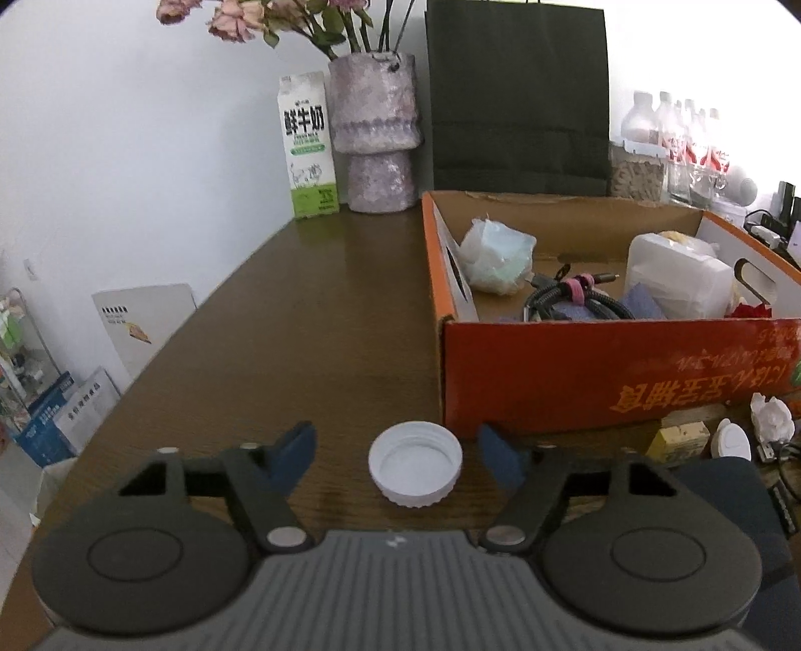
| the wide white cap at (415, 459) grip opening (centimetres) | 4.0 |
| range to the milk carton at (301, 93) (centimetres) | 45.2 |
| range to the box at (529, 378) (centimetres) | 15.2 |
